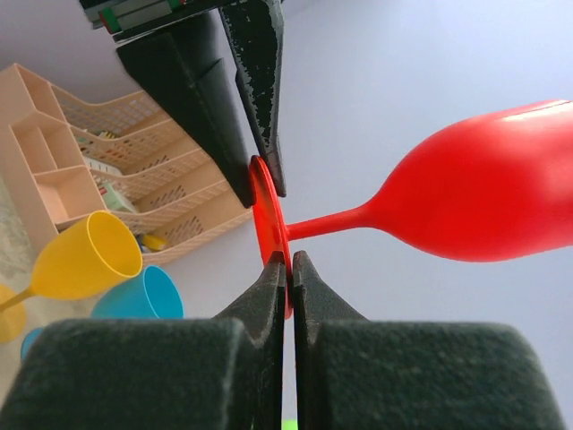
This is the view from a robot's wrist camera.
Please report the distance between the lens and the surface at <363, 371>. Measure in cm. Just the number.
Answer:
3.1
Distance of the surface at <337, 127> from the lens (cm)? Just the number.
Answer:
79.8
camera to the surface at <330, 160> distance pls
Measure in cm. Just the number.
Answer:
79.6
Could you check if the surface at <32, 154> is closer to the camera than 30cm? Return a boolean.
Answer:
false
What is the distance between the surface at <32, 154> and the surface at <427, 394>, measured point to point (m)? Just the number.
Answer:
0.650
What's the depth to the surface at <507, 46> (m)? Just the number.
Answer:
0.771
